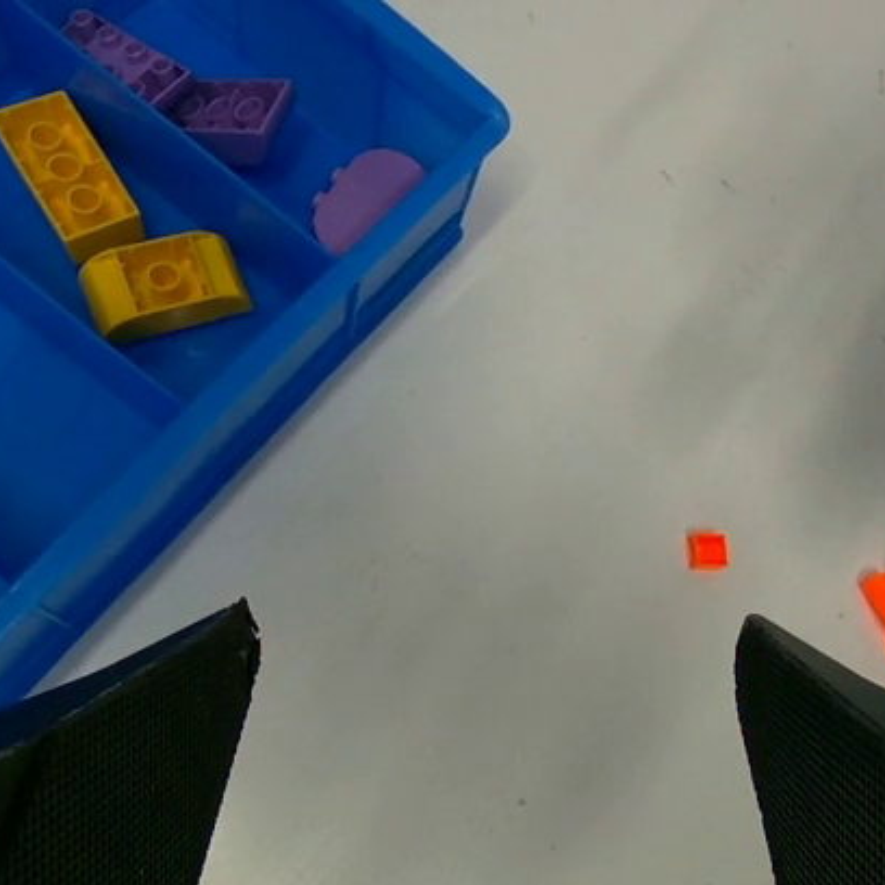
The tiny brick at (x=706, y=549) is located twenty-seven centimetres from the end effector's fingertips.
